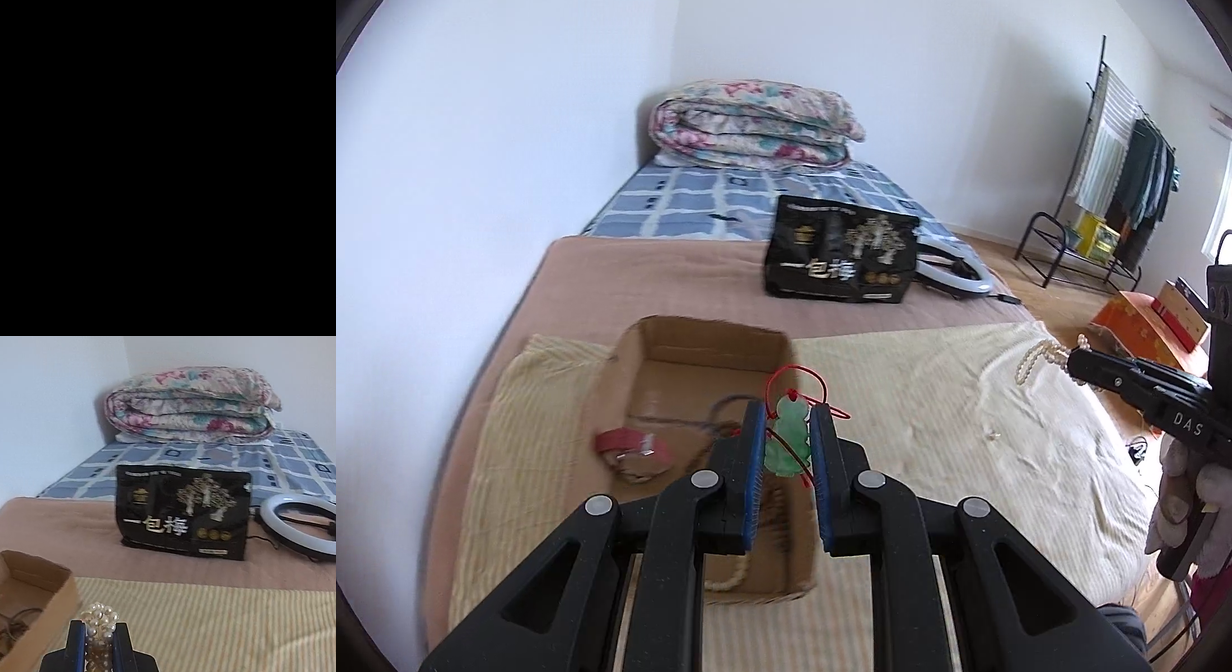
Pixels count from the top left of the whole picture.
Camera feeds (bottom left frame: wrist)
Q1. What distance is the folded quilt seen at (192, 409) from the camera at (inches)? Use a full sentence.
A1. From where the picture was taken, the folded quilt seen at (192, 409) is about 45.4 in away.

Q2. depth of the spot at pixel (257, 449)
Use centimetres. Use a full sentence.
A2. The camera is separated from the spot at pixel (257, 449) by 111.0 cm.

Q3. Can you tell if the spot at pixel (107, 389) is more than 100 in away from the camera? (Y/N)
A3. N.

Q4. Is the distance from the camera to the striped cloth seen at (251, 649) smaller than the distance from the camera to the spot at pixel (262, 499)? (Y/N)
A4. Y.

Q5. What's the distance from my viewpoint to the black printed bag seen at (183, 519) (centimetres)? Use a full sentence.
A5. The camera is separated from the black printed bag seen at (183, 519) by 48.3 cm.

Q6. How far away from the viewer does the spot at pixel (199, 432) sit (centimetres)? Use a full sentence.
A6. The spot at pixel (199, 432) sits 119.2 cm from the camera.

